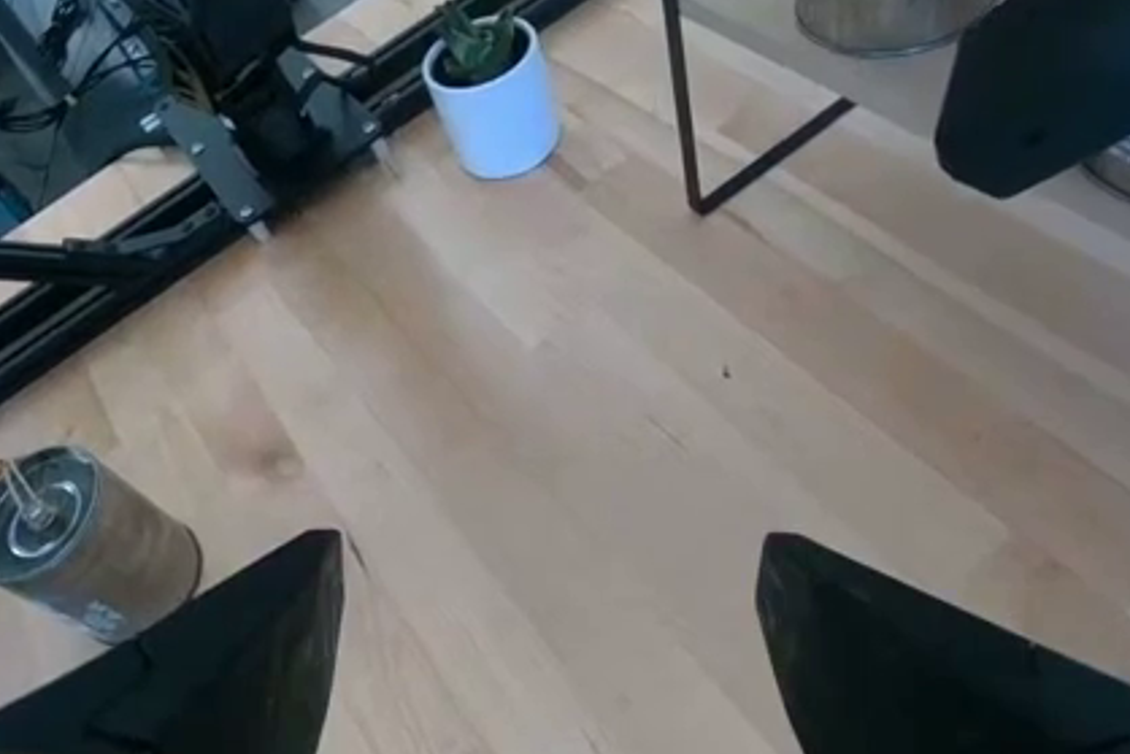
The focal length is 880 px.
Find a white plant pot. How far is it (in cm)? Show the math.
Position in the image: (496, 104)
Opposite edges: (472, 20), (511, 177)
Size in the image = √((511 − 472)² + (177 − 20)²) = 162 px
Real size ≈ 10.0 cm
Depth = focal length × real size / size in the image = 880 × 10.0 / 162 = 54.3 cm
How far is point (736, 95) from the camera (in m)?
0.57
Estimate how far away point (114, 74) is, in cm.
225.1
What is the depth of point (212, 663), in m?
0.07
